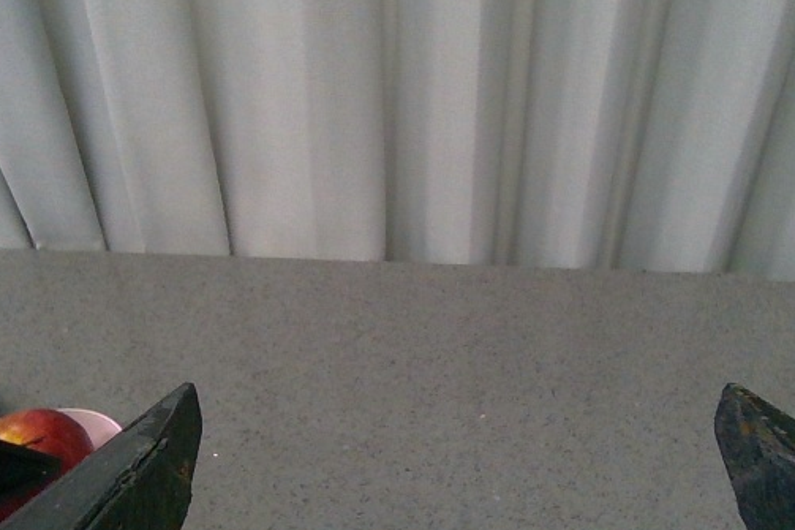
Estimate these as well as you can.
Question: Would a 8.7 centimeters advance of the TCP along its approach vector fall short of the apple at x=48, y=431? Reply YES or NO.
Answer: YES

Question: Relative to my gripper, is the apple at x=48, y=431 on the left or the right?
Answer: Left, judging by the image.

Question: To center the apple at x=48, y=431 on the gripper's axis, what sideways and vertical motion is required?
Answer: Shift 21.6 centimeters to the left and 20.7 centimeters down.

